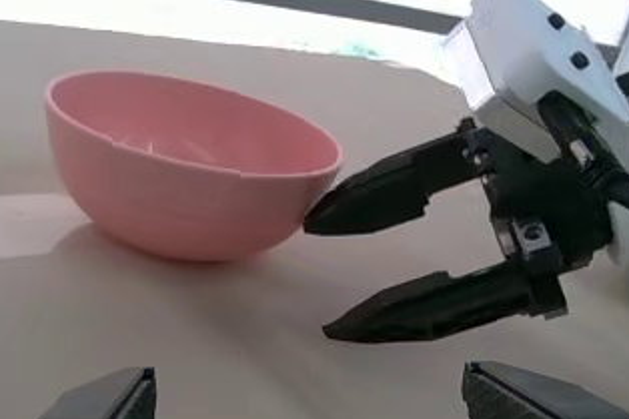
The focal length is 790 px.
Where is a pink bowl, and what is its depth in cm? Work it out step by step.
Position in the image: (197, 173)
Edges: (50, 136), (311, 202)
Size in pixels = √((311 - 50)² + (202 - 136)²) = 269 px
Real size ≈ 11.6 cm
Depth = focal length × real size / size in pixels = 790 × 11.6 / 269 = 34.1 cm
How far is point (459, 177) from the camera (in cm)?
33.5
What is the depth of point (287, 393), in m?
0.295
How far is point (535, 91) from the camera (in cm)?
24.3
